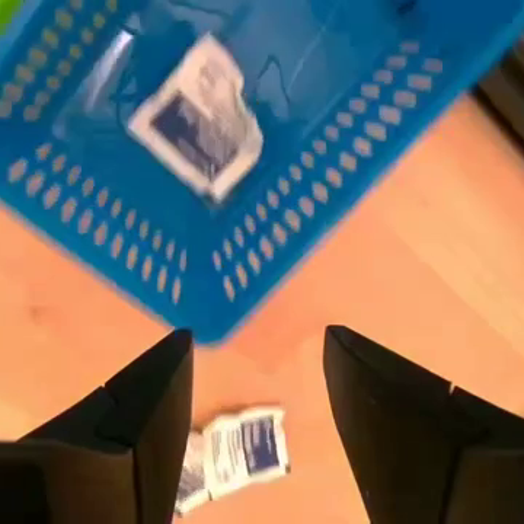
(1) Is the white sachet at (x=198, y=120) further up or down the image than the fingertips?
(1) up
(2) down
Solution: 1
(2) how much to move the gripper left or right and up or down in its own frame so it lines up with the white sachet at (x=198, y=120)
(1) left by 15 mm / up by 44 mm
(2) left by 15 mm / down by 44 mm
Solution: 1
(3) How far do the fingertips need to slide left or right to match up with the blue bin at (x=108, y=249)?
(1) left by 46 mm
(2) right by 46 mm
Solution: 1
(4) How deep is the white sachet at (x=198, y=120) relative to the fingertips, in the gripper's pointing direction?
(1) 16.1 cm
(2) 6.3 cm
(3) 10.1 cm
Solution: 3
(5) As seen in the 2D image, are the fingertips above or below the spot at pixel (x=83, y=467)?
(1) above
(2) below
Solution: 1
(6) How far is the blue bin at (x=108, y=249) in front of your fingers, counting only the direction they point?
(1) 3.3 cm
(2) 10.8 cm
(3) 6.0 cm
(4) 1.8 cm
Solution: 3
